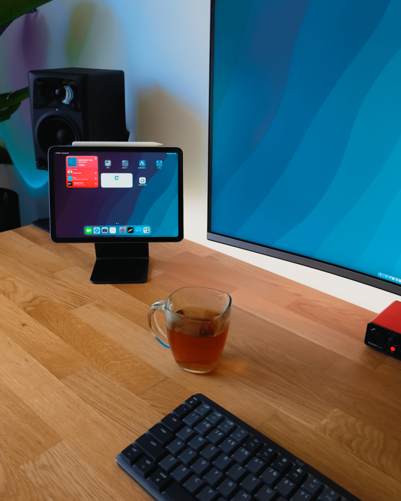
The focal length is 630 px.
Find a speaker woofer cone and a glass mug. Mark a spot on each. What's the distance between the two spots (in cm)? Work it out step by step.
Speaker woofer cone: pixel (55, 132), depth ≈ 131.0 cm
Glass mug: pixel (193, 326), depth ≈ 85.3 cm
Difference in the image plane ≈ 45.4 cm
Depth difference = 131.0 − 85.3 = 45.7 cm
Total distance = √(difference in the image plane² + depth difference²) = √(45.4² + 45.7²) = 64.4 cm
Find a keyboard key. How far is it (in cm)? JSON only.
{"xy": [151, 448], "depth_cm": 75.6}
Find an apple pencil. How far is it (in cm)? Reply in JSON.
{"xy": [116, 143], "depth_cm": 108.3}
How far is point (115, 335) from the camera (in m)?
0.943
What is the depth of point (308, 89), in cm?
87.7
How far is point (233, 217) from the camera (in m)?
1.010
